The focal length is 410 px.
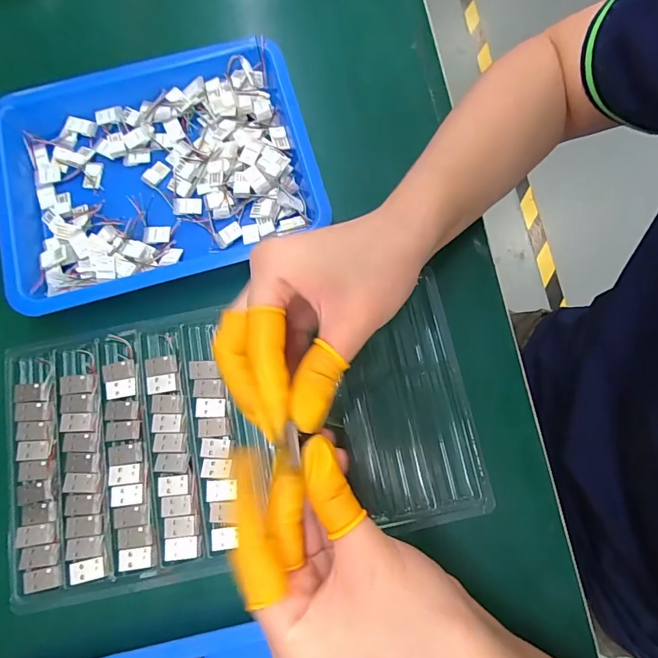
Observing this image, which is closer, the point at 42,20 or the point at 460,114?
the point at 460,114

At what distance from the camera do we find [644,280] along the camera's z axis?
0.263 metres

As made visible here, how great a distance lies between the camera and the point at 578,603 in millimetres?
232

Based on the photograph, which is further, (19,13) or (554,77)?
(19,13)

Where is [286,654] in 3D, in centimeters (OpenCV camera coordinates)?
(-1.6, 12.7, 15.7)

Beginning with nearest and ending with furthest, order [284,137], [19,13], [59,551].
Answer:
[59,551] → [284,137] → [19,13]

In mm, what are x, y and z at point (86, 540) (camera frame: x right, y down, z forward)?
(-145, 128, 250)

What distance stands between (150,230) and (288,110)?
0.133 meters

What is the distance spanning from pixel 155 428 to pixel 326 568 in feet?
0.463

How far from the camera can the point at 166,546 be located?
0.247 m

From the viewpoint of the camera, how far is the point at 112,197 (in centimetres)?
31.1

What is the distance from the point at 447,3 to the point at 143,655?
1710 mm

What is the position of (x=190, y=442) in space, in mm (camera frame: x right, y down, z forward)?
(-87, 73, 264)

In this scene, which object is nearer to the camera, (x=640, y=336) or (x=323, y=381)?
(x=323, y=381)

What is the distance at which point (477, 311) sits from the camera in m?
0.292

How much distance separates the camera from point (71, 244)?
30.0 cm

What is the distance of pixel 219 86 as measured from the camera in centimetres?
32.6

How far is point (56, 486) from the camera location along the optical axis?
0.847 ft

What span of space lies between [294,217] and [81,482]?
8.63 inches

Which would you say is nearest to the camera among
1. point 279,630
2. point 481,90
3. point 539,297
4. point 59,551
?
point 279,630

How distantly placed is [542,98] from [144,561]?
15.02 inches

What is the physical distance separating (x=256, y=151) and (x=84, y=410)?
0.213 m

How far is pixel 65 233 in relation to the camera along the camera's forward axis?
11.91 inches
